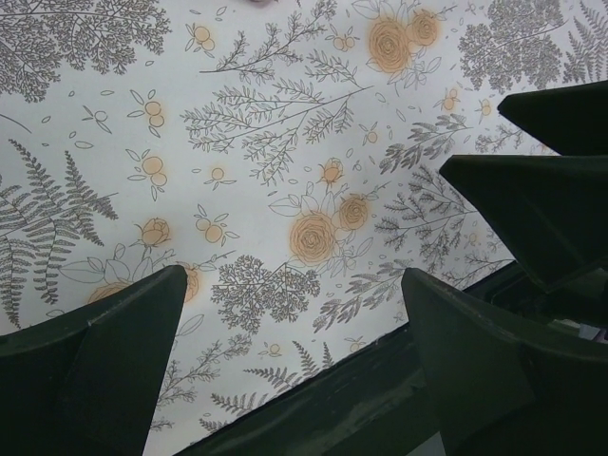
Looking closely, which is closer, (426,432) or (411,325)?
(411,325)

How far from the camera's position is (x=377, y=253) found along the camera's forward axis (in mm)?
320

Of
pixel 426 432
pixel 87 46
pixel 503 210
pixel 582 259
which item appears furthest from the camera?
pixel 426 432

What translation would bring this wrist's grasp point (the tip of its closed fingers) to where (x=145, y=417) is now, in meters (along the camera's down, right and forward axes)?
(0.039, -0.045, -0.037)

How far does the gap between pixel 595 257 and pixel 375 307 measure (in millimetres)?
183

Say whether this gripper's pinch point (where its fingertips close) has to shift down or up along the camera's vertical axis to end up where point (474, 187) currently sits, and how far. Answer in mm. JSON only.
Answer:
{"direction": "up", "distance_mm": 41}

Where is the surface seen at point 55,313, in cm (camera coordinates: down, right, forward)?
(5.1, -15.0, 23.0)

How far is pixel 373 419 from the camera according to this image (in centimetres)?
33.4

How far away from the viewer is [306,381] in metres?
0.304

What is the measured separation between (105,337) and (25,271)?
0.177 metres

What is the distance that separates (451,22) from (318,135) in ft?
0.562

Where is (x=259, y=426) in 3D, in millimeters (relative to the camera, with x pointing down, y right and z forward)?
(153, -29, 290)

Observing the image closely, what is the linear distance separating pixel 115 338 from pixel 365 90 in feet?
0.890

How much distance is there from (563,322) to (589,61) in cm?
29.7

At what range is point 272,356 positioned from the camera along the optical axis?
0.951 feet

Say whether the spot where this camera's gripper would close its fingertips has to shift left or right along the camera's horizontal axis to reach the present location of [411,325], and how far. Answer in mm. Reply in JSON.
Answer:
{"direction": "right", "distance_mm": 45}

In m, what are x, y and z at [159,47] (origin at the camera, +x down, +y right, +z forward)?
(-0.119, -0.089, 0.239)

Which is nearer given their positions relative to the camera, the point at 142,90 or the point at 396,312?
the point at 142,90

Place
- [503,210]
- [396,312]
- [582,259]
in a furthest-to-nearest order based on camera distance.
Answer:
[396,312]
[503,210]
[582,259]

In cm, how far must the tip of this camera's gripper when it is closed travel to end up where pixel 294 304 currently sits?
14.9

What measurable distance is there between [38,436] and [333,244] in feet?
0.815

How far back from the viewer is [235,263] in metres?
0.272

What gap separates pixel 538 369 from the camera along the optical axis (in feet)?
0.218

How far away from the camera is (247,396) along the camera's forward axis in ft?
0.933

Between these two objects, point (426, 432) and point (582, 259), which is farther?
point (426, 432)

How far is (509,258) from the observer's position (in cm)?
38.7

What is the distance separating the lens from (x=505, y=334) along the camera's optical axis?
81mm
